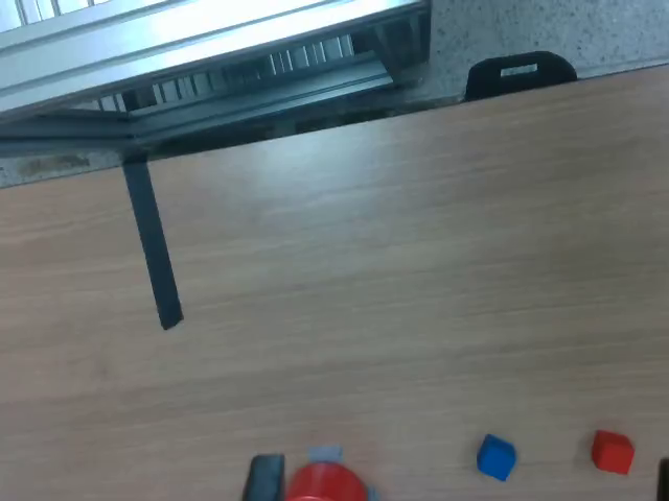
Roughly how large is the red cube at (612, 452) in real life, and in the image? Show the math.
Actual size ~ 3.2 cm
Opposite edges: (608, 470), (617, 434)
Apparent size = sqrt((617 - 608)**2 + (470 - 434)**2) = 37 px
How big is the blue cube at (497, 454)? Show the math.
Actual size ~ 3.3 cm
Opposite edges: (488, 475), (504, 441)
Apparent size = sqrt((504 - 488)**2 + (475 - 441)**2) = 38 px
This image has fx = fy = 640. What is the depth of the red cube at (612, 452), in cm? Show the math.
Distance from the camera = focal length * actual size / apparent size = 640 * 3.2 / 37 = 55.4 cm
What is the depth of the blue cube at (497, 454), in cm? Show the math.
Distance from the camera = focal length * actual size / apparent size = 640 * 3.3 / 38 = 55.6 cm
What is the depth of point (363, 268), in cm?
57.2
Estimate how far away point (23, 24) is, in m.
0.525
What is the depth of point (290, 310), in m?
0.590
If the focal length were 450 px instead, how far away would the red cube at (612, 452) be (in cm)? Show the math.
Distance from the camera = focal length * actual size / apparent size = 450 * 3.2 / 37 = 38.9 cm
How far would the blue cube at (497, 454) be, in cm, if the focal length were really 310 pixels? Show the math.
Distance from the camera = focal length * actual size / apparent size = 310 * 3.3 / 38 = 26.9 cm
